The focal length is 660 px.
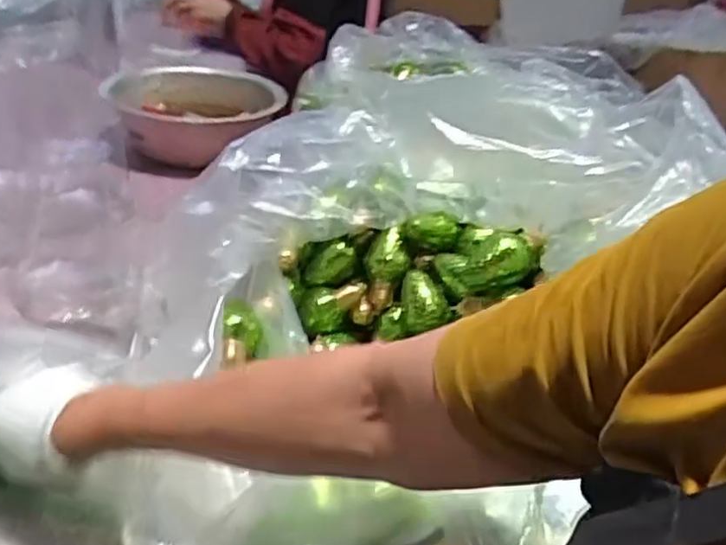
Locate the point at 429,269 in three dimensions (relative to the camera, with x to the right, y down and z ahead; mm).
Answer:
(73, -3, 729)

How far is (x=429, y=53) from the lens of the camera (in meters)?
1.368

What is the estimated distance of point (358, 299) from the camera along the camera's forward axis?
0.709 meters

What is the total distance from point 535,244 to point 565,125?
117 millimetres

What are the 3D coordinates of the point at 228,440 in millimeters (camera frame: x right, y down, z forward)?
(-81, 101, 394)

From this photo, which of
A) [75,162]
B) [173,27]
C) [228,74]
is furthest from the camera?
[173,27]

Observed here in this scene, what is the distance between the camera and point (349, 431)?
0.361 m

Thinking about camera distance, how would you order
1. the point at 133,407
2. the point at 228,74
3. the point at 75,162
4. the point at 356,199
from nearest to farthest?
the point at 133,407 → the point at 356,199 → the point at 75,162 → the point at 228,74

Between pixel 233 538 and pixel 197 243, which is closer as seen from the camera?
pixel 233 538

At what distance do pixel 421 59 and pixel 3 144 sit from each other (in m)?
0.804

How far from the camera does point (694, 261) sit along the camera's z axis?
8.50 inches

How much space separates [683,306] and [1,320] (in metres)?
0.650

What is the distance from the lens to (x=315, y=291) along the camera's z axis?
722 millimetres

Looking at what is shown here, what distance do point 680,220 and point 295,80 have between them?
125.7 cm

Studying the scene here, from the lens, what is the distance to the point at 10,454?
0.466m

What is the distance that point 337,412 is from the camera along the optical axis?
14.31 inches

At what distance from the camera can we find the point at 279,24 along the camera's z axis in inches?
52.19

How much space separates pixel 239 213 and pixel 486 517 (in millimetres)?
376

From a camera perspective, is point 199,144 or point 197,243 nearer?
point 197,243

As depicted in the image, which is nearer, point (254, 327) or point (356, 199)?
point (254, 327)

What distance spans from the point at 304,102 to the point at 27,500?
0.795 meters

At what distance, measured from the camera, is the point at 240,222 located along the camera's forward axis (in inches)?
25.58

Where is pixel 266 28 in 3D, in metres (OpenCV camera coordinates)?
(-0.188, -0.471, 1.278)
